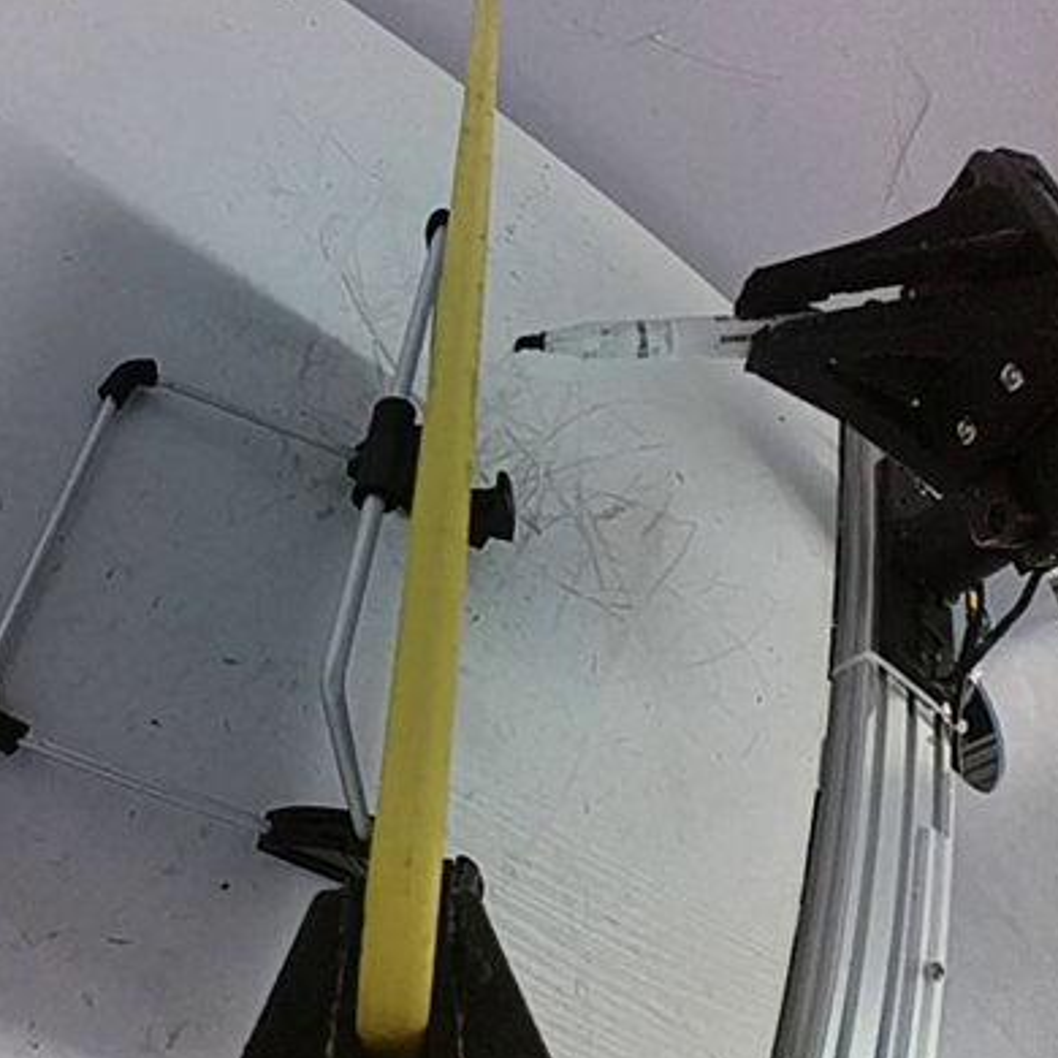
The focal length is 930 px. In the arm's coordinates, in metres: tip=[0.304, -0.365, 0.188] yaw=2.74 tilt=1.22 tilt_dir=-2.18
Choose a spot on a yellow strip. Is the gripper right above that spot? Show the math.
Yellow strip: at (405, 885)
Where the gripper would land: (91, 1018)
Gap right in the picture ≈ -0.013 m, ignoring height (the point only appears right of the landing spot because of the viewpoint)
Gap up in the picture ≈ -0.003 m
Picture right, in the arm's axes = (cos(yaw), sin(yaw)) = (cos(2.74), sin(2.74)) = (-0.920, 0.391)
Picture up, in the arm's axes = (-sin(yaw), cos(yaw)) = (-0.391, -0.920)
Move = gap right · picture right + gap up · picture up = -0.013 · (-0.920, 0.391) + (-0.003) · (-0.391, -0.920) = (0.013, -0.002) m
New position = tip + move = (0.304, -0.365) + (0.013, -0.002) = (0.317, -0.367) m
Length of the move = √(0.013² + (-0.002)²) = 0.013 m
Lined up (within 0.02 m)? 0.013 < 0.02, so yes
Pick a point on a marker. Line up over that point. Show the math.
Marker: at (652, 337)
Where the gripper would land: (91, 1018)
Gap right in the picture ≈ 0.065 m
Gap up in the picture ≈ 0.132 m
Picture right, in the arm's axes = (cos(yaw), sin(yaw)) = (cos(2.74), sin(2.74)) = (-0.920, 0.391)
Picture up, in the arm's axes = (-sin(yaw), cos(yaw)) = (-0.391, -0.920)
Move = gap right · picture right + gap up · picture up = 0.065 · (-0.920, 0.391) + 0.132 · (-0.391, -0.920) = (-0.111, -0.096) m
New position = tip + move = (0.304, -0.365) + (-0.111, -0.096) = (0.193, -0.461) m
Length of the move = √((-0.111)² + (-0.096)²) = 0.147 m
Lined up to begin with (within 0.02 m)? 0.147 ≥ 0.02, so no
